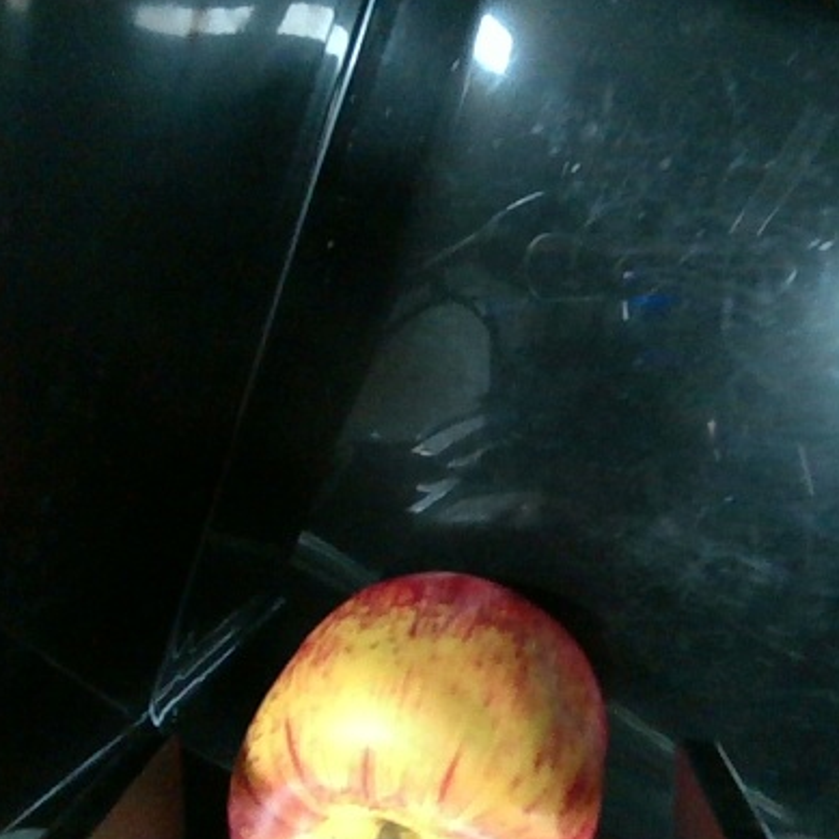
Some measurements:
How far is the fingertip position from the red-and-yellow apple? In cm, please. -> 3.3
